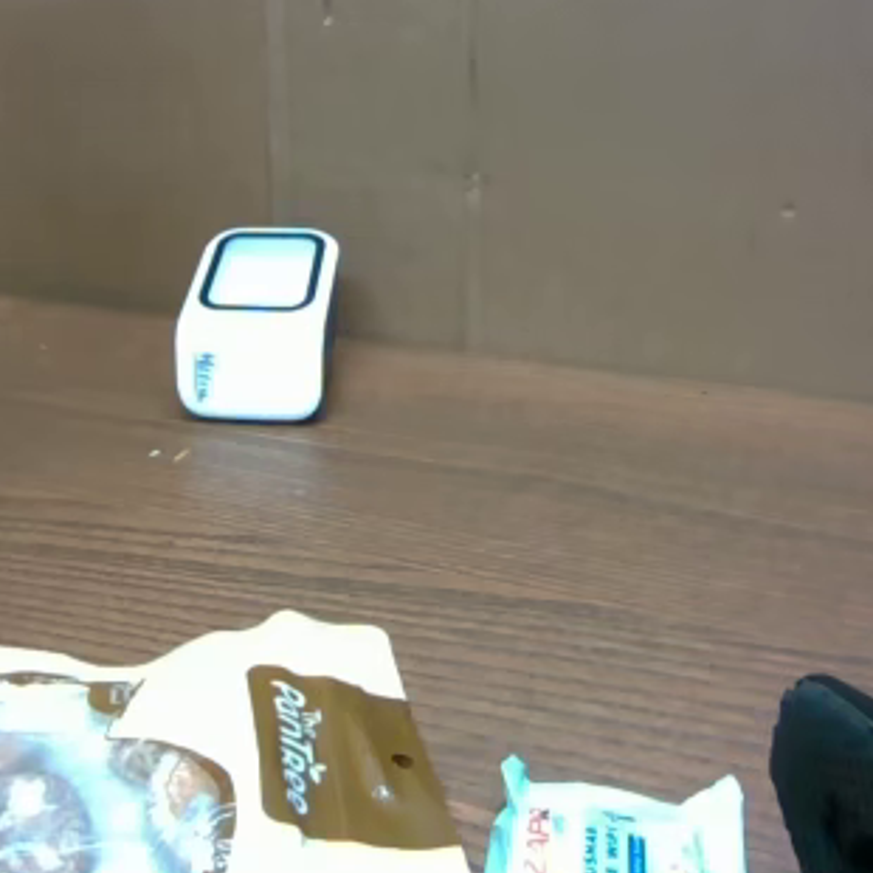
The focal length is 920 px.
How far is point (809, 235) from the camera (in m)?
0.535
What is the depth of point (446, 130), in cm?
59.2
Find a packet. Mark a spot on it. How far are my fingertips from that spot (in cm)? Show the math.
Where the fingertips would meet: pixel (339, 717), depth ≈ 9.5 cm
Packet: pixel (589, 837), depth ≈ 26.0 cm
Forward = object depth − fingertip depth = 26.0 − 9.5 = 16.5 cm
Right of the fingertips ≈ 7.1 cm
Down from the fingertips ≈ 9.5 cm
Distance = √(forward² + right² + down²) = √(16.5² + 7.1² + 9.5²) = 20.3 cm
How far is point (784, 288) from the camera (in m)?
0.553
